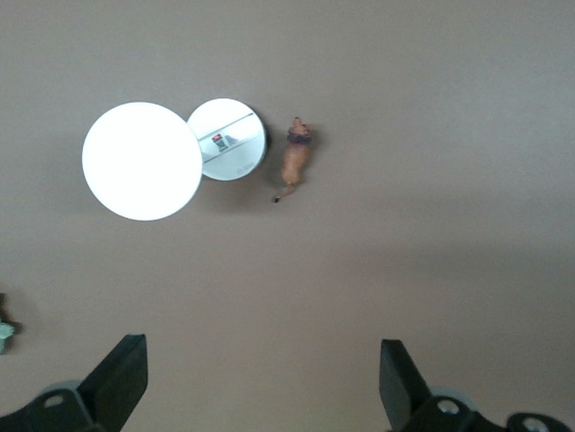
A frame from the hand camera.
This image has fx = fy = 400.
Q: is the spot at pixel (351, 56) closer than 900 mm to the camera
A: yes
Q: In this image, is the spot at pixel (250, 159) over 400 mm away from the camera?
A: yes
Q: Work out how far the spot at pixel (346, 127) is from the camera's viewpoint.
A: It's about 598 mm away.
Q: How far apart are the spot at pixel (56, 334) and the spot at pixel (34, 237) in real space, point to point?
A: approx 170 mm
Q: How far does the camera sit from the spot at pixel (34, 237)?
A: It's roughly 648 mm from the lens.
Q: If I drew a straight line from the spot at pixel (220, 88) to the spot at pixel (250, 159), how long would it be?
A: ~119 mm
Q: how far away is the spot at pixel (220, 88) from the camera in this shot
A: Its depth is about 596 mm.
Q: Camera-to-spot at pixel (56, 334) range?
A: Depth: 677 mm.
